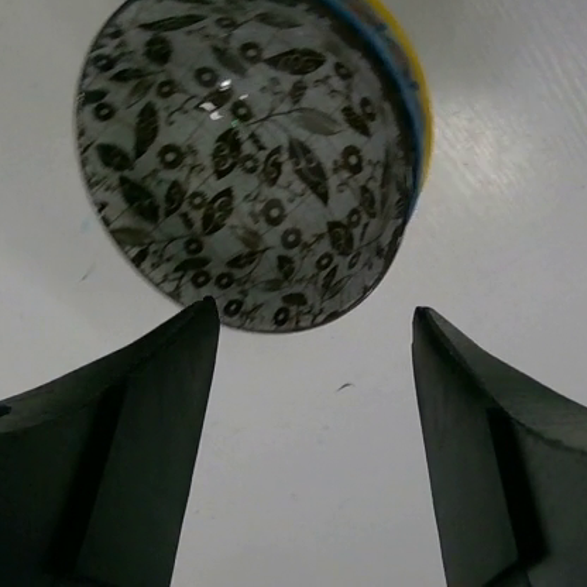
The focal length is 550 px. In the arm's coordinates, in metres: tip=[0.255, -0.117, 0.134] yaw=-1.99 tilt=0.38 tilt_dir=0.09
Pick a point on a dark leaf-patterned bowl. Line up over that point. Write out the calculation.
Dark leaf-patterned bowl: pixel (247, 148)
Spot straight below the gripper: (357, 208)
Error right in the image: about -0.048 m
Error up in the image: about 0.012 m
Image right, in the arm's axes = (cos(yaw), sin(yaw)) = (cos(-1.99), sin(-1.99)) = (-0.407, -0.913)
Image up, in the arm's axes = (-sin(yaw), cos(yaw)) = (0.913, -0.407)
Move = error right * image right + error up * image up = -0.048 * (-0.407, -0.913) + 0.012 * (0.913, -0.407) = (0.030, 0.039) m
Goal = tip + move = (0.255, -0.117) + (0.030, 0.039) = (0.285, -0.078) m
Distance to move = sqrt(0.030^2 + 0.039^2) = 0.049 m
Already lined up (within 0.02 m)? 0.049 >= 0.02, so no
